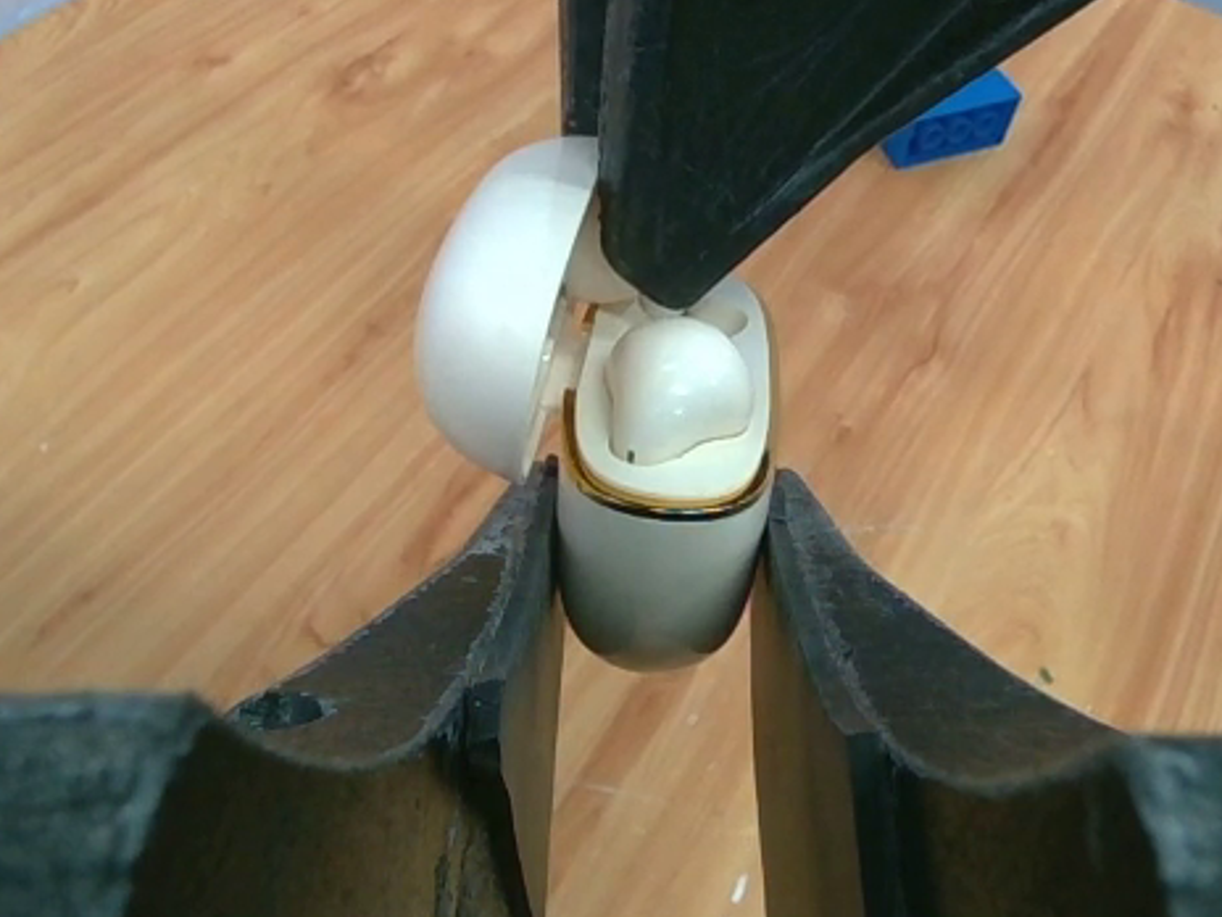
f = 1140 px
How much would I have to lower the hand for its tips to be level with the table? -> The tips are 240 mm up.
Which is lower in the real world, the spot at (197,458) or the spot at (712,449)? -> It's the spot at (197,458).
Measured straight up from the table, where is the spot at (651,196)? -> It's 287 mm up.
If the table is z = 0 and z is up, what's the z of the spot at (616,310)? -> Its height is 275 mm.
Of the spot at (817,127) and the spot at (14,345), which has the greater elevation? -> The spot at (817,127) is higher.
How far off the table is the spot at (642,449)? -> It's 277 mm up.
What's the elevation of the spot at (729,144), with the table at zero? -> It's 291 mm up.
